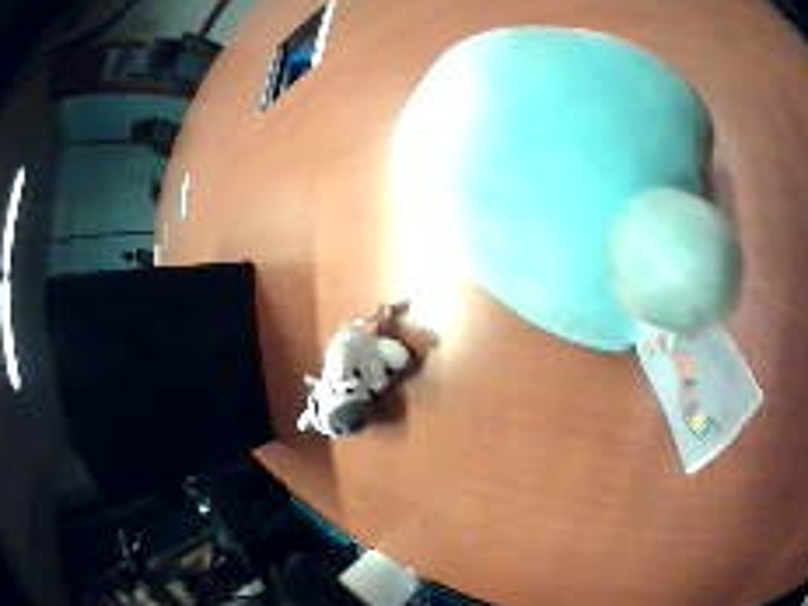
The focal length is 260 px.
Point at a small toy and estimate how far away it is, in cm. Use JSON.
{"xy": [365, 359], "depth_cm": 17.0}
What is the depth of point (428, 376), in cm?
18.8
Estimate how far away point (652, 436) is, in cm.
11.0
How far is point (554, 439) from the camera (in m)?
0.143
